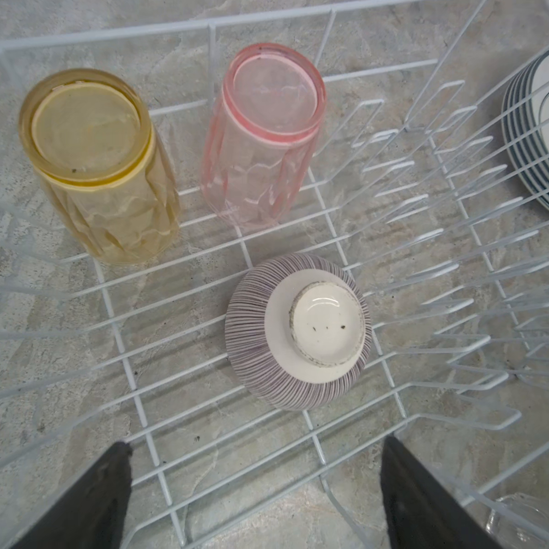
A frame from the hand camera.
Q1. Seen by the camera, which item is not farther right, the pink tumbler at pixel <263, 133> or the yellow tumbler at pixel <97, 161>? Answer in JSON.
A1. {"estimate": "the yellow tumbler"}

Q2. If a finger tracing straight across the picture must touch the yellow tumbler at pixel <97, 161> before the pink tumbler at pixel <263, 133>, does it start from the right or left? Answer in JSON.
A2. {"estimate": "left"}

